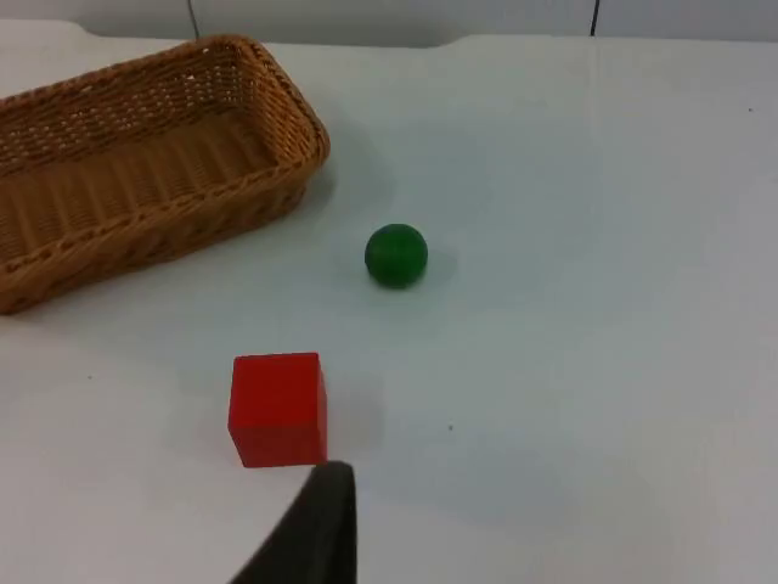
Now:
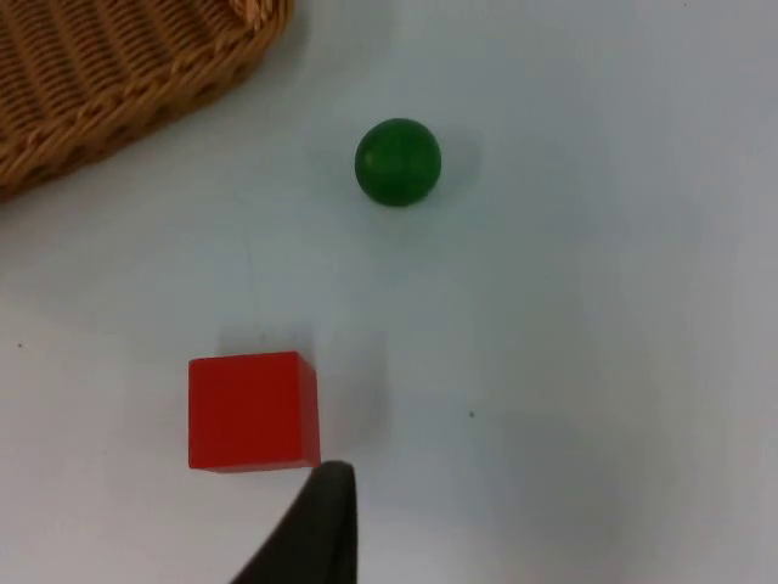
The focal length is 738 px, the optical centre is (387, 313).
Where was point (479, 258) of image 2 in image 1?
[457, 324]
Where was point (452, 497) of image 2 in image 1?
[435, 488]
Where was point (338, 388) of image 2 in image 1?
[344, 410]
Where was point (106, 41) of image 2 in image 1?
[189, 185]
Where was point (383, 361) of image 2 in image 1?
[381, 392]
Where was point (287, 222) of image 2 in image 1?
[311, 299]
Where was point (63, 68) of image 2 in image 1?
[155, 199]
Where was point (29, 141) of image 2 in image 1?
[134, 219]
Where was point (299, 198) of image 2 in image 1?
[321, 285]
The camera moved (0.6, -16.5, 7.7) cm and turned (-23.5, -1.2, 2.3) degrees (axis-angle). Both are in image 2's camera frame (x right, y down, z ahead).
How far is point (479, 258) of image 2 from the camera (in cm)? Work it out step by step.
Same point in image 1: (457, 324)
Lens distortion: small
With the camera's turn undone = (457, 324) rotated by (23.5, 1.2, -2.3) degrees = (473, 1)
Disparity in y = 1 - 258 = -257 px
Pixels from centre = 1 - 313 = -312 px
Depth = (focal length * move down - pixels from centre * move ahead) / disparity = (738 * (-16.5) - (-312) * 7.7) / (-257) = (-12177 - (-2402.4)) / (-257) = -9774.6 / (-257) = 38.0 cm
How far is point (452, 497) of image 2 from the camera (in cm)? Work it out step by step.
Same point in image 1: (435, 488)
Lens distortion: small
With the camera's turn undone = (435, 488) rotated by (23.5, 1.2, -2.3) degrees = (451, 178)
Disparity in y = 178 - 497 = -319 px
Pixels from centre = 178 - 313 = -135 px
Depth = (focal length * move down - pixels from centre * move ahead) / disparity = (738 * (-16.5) - (-135) * 7.7) / (-319) = (-12177 - (-1039.5)) / (-319) = -11137.5 / (-319) = 34.9 cm
